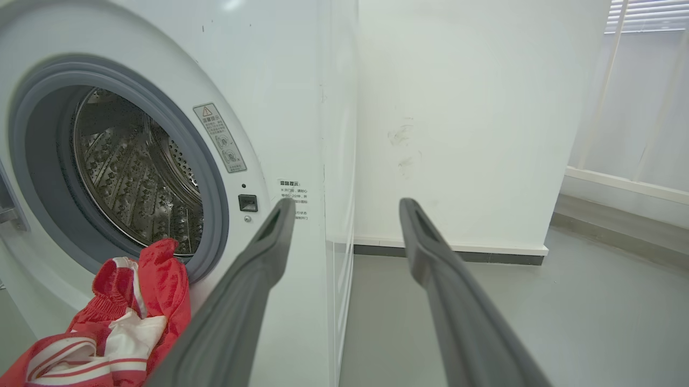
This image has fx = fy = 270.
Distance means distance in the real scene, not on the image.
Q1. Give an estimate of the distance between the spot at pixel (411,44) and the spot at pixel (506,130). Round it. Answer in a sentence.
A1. The vector from the spot at pixel (411,44) to the spot at pixel (506,130) has a length of 0.39 m.

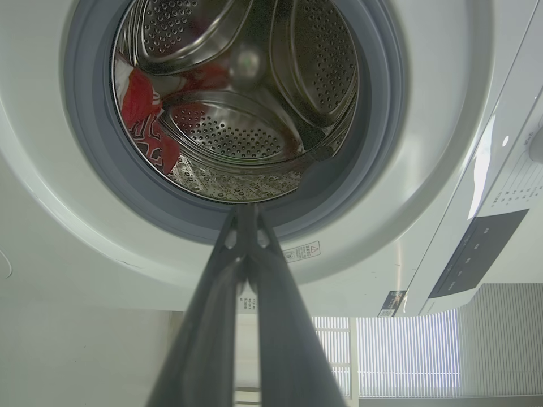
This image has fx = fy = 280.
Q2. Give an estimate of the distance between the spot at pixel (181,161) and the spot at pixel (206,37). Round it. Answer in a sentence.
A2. The vector from the spot at pixel (181,161) to the spot at pixel (206,37) has a length of 0.28 m.

